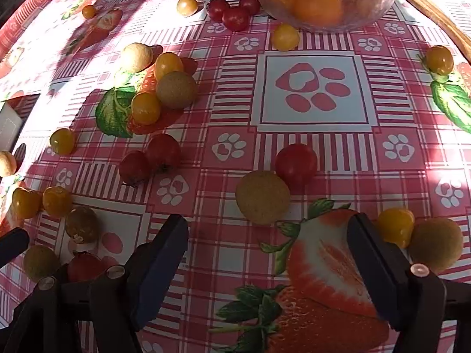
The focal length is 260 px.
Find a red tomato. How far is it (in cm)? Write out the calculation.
Location: (295, 164)
Endpoints: (283, 148), (310, 180)
Size in the image = √((310 - 283)² + (180 - 148)²) = 42 px
Real size ≈ 2.0 cm
Distance = focal length × real size / size in the image = 260 × 2.0 / 42 = 12.4 cm
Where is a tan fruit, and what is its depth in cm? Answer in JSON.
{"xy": [436, 243], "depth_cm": 9.2}
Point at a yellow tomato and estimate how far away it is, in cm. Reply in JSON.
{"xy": [396, 225], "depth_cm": 10.1}
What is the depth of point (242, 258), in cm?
11.8
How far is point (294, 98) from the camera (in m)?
0.162
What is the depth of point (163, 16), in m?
0.237
